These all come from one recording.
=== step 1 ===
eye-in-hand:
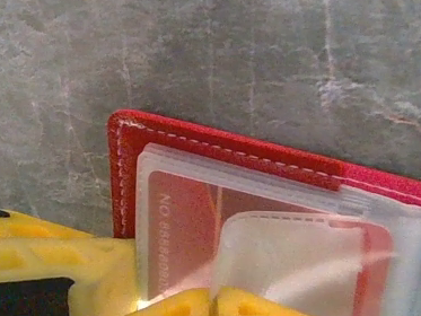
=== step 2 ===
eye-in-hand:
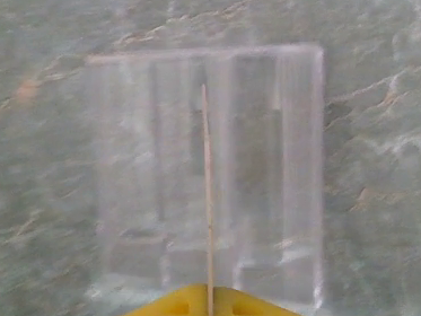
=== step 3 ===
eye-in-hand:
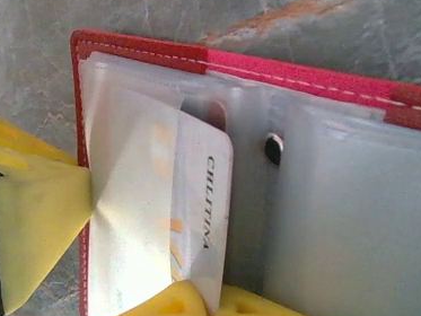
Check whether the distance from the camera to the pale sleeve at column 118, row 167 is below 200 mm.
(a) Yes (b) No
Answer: (a) Yes
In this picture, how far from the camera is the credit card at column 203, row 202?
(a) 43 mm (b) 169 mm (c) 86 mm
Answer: (c) 86 mm
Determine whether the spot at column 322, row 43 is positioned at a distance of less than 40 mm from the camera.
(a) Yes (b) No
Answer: (b) No
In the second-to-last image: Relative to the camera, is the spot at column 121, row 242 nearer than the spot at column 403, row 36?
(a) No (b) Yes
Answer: (a) No
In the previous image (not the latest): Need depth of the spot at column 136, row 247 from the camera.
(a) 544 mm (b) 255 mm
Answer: (b) 255 mm
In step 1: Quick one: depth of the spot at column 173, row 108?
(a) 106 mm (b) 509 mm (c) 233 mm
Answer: (a) 106 mm
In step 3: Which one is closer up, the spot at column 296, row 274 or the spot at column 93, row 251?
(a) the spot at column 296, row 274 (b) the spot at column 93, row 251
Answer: (a) the spot at column 296, row 274
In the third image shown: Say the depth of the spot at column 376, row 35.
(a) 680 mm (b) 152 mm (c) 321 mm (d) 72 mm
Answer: (d) 72 mm
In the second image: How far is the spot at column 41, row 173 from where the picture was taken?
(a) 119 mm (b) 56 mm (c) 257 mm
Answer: (c) 257 mm
